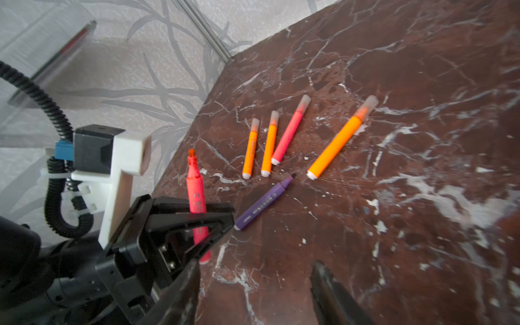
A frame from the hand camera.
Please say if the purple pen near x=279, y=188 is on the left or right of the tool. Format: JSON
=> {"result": "right"}
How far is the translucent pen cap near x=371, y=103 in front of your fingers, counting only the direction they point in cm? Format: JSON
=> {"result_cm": 19.2}
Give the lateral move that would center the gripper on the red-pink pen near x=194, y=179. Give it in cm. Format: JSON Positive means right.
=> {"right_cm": -5.4}
